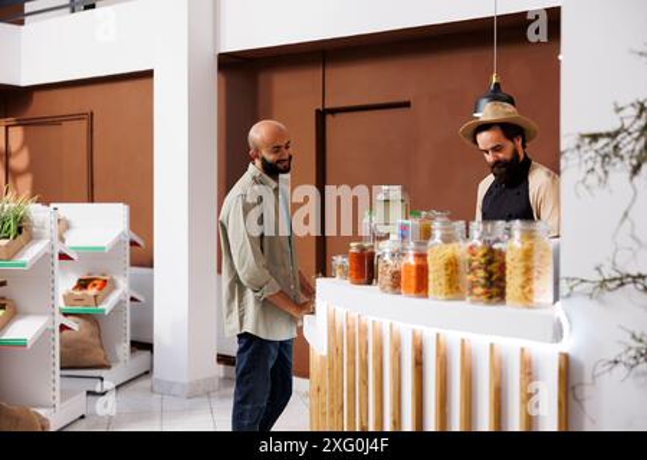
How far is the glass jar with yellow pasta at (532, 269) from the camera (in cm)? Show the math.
Endpoints: (529, 220), (528, 307)
Physical size ≈ 23.8 cm
Size in the image = √((529 − 528)² + (307 − 220)²) = 87 px
Focal length ≈ 750 px
Depth = focal length × physical size ÷ size in the image = 750 × 23.8 ÷ 87 = 205.2 cm
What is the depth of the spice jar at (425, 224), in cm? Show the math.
Endpoints: (427, 211), (423, 240)
Physical size ≈ 10.3 cm
Size in the image = √((427 − 423)² + (240 − 211)²) = 29 px
Depth = focal length × physical size ÷ size in the image = 750 × 10.3 ÷ 29 = 266.4 cm
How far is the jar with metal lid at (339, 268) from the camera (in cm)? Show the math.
Endpoints: (340, 254), (340, 279)
Physical size ≈ 9.5 cm
Size in the image = 279 − 254 = 25 px
Depth = focal length × physical size ÷ size in the image = 750 × 9.5 ÷ 25 = 285.0 cm
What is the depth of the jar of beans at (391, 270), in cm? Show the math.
Endpoints: (390, 240), (388, 293)
Physical size ≈ 17.3 cm
Size in the image = √((390 − 388)² + (293 − 240)²) = 53 px
Depth = focal length × physical size ÷ size in the image = 750 × 17.3 ÷ 53 = 244.8 cm
